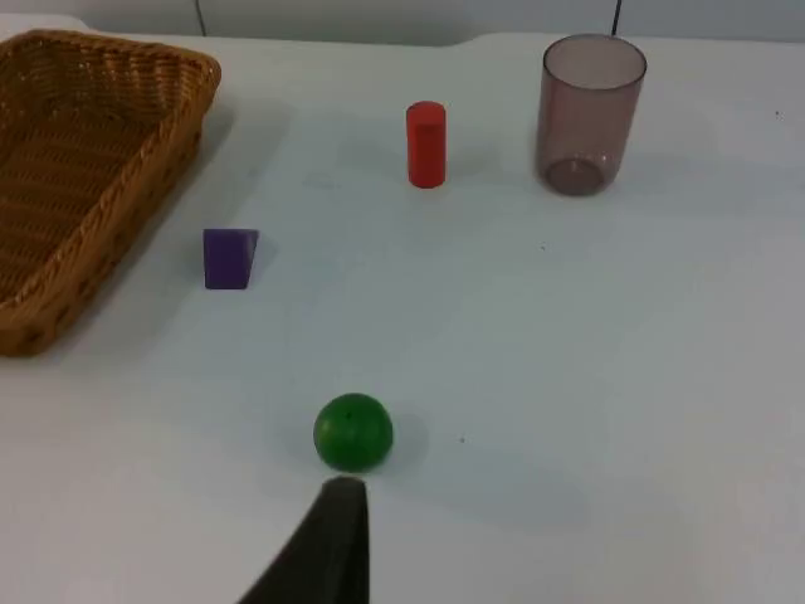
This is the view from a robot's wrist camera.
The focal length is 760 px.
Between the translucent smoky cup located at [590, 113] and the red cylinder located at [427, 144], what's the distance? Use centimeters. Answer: The translucent smoky cup located at [590, 113] and the red cylinder located at [427, 144] sit about 11.6 cm from each other.
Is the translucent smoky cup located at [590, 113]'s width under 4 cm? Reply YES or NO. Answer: NO
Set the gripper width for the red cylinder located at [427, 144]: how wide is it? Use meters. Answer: Width-wise, the red cylinder located at [427, 144] comes in at 0.029 m.
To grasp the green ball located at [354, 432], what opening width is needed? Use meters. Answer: The span of the green ball located at [354, 432] from edge to edge is 0.044 m.
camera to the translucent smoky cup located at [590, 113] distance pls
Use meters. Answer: Relative to the camera, the translucent smoky cup located at [590, 113] sits at a depth of 0.521 m.
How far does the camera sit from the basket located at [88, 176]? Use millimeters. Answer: From the viewpoint of this photo, the basket located at [88, 176] is 601 mm away.
